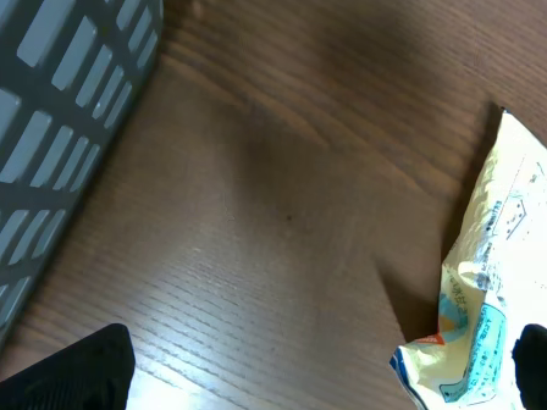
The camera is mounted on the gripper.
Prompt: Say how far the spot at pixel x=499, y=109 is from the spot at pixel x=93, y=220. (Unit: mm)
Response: Roughly 294 mm.

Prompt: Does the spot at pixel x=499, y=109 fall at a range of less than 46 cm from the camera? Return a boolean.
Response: True

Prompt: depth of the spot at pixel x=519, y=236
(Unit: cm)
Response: Roughly 22.2 cm.

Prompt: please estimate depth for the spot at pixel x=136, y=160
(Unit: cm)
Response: Roughly 26.3 cm.

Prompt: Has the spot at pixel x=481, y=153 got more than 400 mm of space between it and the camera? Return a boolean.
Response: False

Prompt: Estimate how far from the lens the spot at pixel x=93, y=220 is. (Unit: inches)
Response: Roughly 10.2 in.

